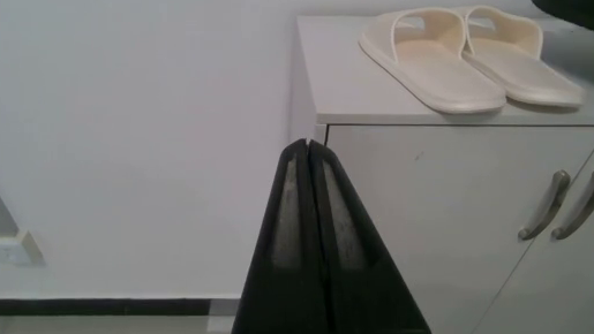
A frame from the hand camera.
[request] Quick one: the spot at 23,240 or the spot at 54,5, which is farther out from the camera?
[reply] The spot at 23,240.
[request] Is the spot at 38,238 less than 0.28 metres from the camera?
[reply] No.
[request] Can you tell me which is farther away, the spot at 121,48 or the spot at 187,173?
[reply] The spot at 187,173.
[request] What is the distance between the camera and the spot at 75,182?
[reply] 0.587 metres.
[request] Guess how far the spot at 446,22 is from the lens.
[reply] 0.333 metres.
